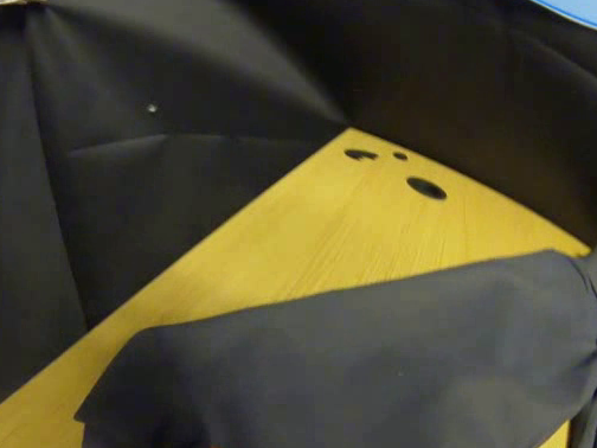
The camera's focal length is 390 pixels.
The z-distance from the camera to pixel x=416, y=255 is 32.8 cm.
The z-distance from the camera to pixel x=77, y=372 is 15.4 cm.
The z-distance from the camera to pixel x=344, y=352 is 19.9 cm.
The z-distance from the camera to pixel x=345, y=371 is 18.7 cm.
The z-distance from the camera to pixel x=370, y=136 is 59.7 cm.
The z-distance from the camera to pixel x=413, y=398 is 17.7 cm.
